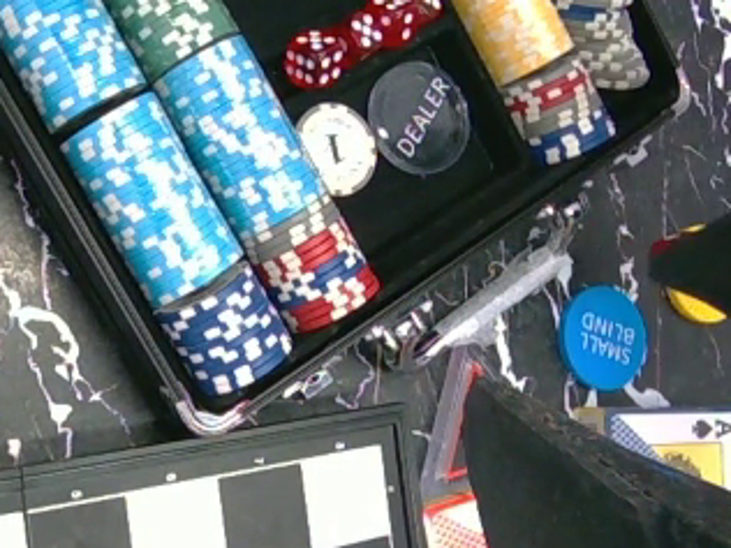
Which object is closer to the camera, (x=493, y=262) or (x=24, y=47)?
(x=24, y=47)

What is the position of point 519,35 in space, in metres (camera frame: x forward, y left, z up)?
(0.401, -0.063, 0.101)

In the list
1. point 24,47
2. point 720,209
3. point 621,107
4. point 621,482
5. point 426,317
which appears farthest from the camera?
point 720,209

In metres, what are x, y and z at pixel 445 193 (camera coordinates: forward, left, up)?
(0.417, -0.034, 0.036)

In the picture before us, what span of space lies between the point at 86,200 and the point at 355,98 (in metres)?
0.139

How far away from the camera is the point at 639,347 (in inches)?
18.39

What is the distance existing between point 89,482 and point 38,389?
4.2cm

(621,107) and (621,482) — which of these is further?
(621,107)

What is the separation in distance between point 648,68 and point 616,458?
0.388 m

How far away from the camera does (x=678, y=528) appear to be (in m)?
0.091

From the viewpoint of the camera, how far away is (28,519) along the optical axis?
0.969 ft

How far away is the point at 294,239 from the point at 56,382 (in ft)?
0.341

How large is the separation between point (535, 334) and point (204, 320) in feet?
0.617

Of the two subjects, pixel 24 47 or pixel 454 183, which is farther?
pixel 454 183

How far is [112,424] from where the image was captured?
33.5 centimetres

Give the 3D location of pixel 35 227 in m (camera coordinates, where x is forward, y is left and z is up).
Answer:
(0.328, 0.124, 0.018)

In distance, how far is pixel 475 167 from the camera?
1.397ft

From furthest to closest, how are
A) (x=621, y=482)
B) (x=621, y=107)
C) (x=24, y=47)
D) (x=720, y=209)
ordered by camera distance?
(x=720, y=209), (x=621, y=107), (x=24, y=47), (x=621, y=482)

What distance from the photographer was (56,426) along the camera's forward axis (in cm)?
32.4

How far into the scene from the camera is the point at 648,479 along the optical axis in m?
0.104

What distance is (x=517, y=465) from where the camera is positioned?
0.425 ft

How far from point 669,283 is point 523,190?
7.9 cm

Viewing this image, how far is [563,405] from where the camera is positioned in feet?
1.467
